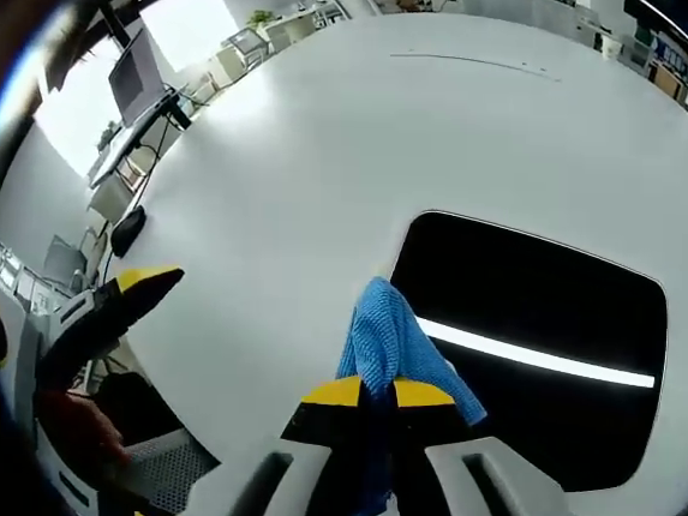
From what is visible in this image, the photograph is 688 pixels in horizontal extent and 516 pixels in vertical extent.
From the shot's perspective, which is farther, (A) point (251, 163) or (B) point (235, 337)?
(A) point (251, 163)

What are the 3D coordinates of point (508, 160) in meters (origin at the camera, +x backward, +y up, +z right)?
(-0.169, 0.085, 0.137)

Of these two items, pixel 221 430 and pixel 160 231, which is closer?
pixel 221 430

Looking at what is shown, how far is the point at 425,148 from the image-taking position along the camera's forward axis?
0.200m

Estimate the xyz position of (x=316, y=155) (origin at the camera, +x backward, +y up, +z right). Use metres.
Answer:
(-0.237, 0.103, -0.029)

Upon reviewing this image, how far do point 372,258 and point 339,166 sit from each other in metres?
0.102

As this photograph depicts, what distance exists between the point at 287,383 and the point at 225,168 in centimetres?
27.2

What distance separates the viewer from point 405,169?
0.636 feet

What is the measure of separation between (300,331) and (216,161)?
0.946ft

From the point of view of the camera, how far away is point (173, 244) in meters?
0.256

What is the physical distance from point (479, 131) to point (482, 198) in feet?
0.294

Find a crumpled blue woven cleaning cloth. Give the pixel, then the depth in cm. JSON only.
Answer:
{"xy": [386, 346], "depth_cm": 10.1}

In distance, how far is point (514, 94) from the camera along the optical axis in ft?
0.698

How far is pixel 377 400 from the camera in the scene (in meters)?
0.089

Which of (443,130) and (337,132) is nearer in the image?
(443,130)

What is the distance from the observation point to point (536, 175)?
15.5 centimetres

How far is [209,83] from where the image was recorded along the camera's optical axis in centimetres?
295.4

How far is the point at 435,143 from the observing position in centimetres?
20.0
